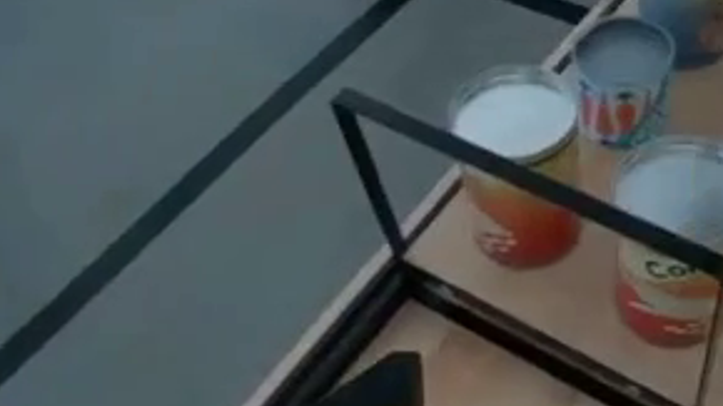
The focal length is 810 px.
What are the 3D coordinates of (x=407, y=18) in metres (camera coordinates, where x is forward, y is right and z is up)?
(2.113, 0.126, 0.467)

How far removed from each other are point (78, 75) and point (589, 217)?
2102 mm

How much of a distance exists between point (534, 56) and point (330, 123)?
50.5cm

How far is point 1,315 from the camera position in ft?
5.888

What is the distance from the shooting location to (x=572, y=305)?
1.475 ft

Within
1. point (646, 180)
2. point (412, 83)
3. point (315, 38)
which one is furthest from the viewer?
point (315, 38)

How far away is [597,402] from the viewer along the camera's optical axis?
0.454 m

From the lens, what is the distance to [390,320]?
0.528 metres

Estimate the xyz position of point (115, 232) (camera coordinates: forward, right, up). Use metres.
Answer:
(1.866, -0.505, -0.068)

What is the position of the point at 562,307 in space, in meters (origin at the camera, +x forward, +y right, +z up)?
(0.450, 0.115, -0.060)

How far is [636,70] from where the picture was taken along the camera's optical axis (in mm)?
480

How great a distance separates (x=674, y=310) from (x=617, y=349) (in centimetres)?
5.1

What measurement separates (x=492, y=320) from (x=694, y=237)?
174 mm

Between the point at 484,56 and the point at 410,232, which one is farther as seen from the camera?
the point at 484,56

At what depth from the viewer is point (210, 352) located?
1602 millimetres

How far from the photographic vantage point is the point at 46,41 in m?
2.371

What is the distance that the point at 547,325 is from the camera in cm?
44.6

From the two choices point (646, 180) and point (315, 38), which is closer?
point (646, 180)

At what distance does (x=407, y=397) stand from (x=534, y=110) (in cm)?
34.3

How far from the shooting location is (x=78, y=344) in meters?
1.696

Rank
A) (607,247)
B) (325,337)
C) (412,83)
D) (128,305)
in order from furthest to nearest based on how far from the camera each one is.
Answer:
1. (412,83)
2. (128,305)
3. (325,337)
4. (607,247)

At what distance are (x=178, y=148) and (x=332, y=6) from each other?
0.565 metres
